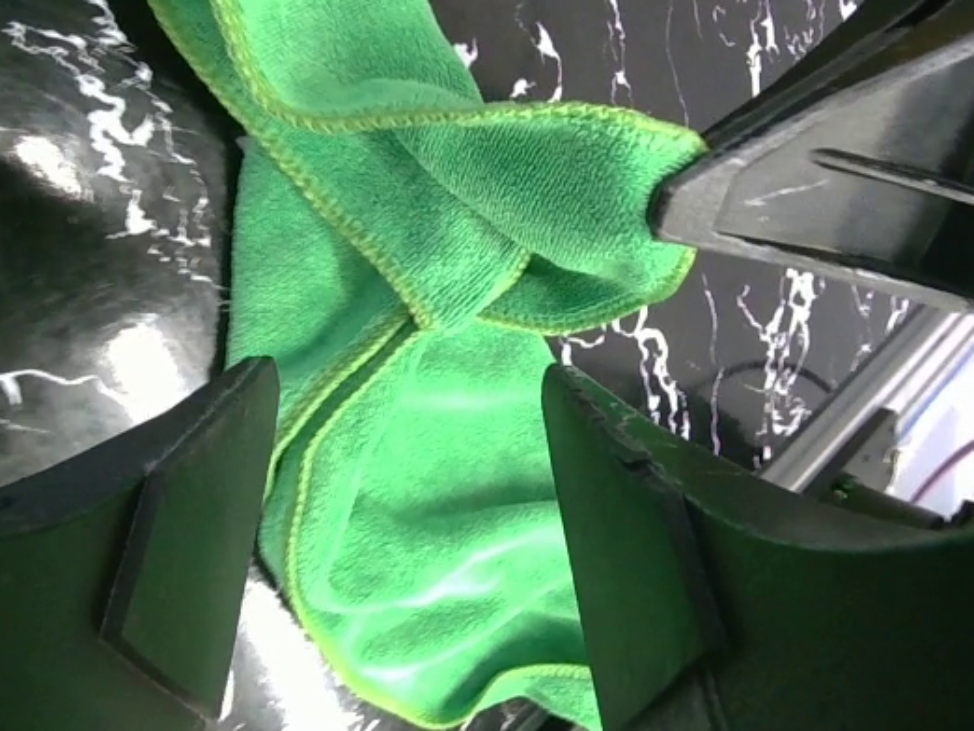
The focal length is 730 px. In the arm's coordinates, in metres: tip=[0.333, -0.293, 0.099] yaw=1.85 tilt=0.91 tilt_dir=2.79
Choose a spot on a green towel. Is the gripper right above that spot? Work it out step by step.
Green towel: pixel (426, 228)
Going straight down, the gripper lands at: (249, 318)
Offset right in the picture ≈ 0.032 m
Offset up in the picture ≈ 0.028 m
Picture right, in the arm's axes = (cos(yaw), sin(yaw)) = (cos(1.85), sin(1.85)) = (-0.276, 0.961)
Picture up, in the arm's axes = (-sin(yaw), cos(yaw)) = (-0.961, -0.276)
Move = offset right × picture right + offset up × picture up = 0.032 × (-0.276, 0.961) + 0.028 × (-0.961, -0.276) = (-0.036, 0.023) m
New position = tip + move = (0.333, -0.293) + (-0.036, 0.023) = (0.297, -0.270) m
Length of the move = √((-0.036)² + 0.023²) = 0.043 m
Lined up (within 0.02 m)? 0.043 ≥ 0.02, so no
